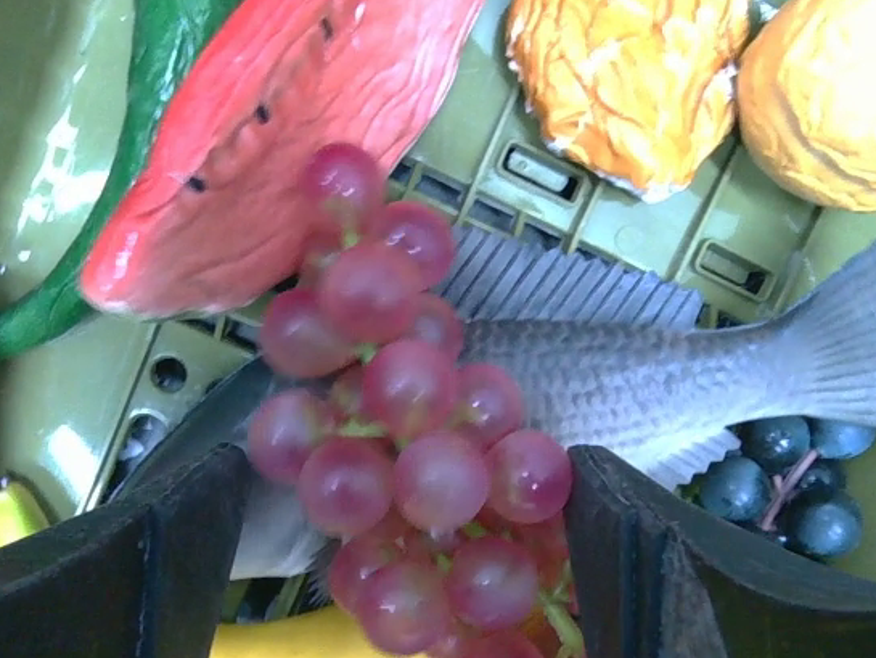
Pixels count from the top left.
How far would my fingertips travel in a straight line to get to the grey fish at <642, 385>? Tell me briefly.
Distance from the claw tips to the grey fish at <642, 385> is estimated at 60 millimetres.
